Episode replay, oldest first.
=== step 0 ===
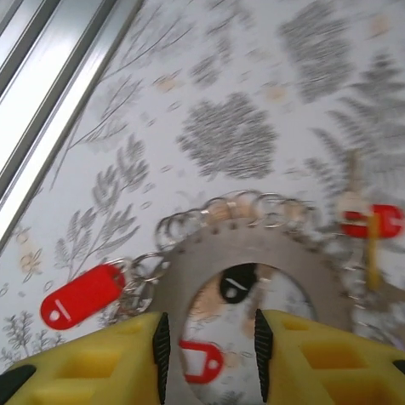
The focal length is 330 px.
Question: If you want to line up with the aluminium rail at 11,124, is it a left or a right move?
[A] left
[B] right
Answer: A

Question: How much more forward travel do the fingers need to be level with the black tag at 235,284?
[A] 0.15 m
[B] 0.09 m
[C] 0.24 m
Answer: B

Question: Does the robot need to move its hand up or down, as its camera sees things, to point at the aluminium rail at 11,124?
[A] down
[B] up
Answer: B

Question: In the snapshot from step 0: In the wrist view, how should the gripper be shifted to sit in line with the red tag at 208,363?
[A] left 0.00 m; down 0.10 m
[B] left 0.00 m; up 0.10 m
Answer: A

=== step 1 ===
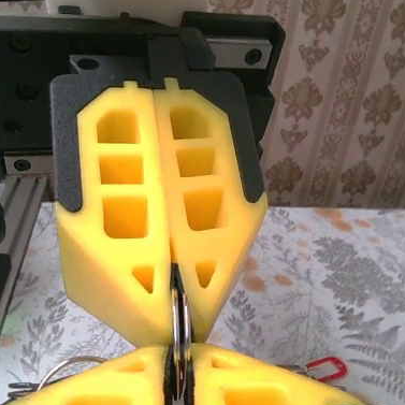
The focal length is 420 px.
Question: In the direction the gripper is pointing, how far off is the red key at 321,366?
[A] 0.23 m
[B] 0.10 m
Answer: A

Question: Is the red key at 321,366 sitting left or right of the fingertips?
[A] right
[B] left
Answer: A

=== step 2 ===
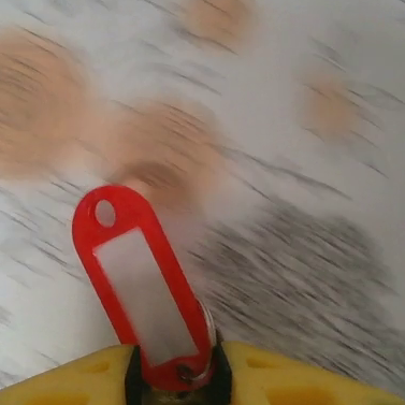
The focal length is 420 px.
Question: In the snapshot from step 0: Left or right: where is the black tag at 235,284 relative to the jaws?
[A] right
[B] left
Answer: A

